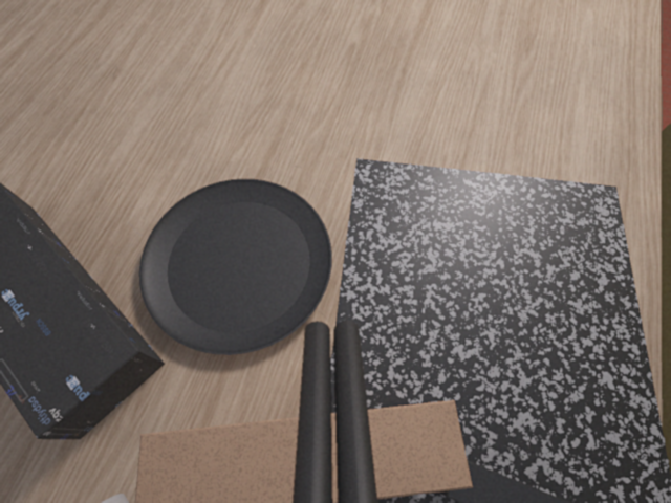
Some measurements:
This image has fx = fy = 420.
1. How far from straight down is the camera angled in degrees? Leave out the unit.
25
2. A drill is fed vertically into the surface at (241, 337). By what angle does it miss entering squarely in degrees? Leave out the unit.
22
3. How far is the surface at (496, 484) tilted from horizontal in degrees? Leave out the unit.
0
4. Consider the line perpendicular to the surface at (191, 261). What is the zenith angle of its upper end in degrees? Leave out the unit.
0
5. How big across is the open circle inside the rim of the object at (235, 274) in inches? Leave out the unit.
5.3
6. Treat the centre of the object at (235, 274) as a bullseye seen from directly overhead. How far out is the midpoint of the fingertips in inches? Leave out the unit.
4.6
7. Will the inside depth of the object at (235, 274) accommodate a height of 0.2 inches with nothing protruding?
yes
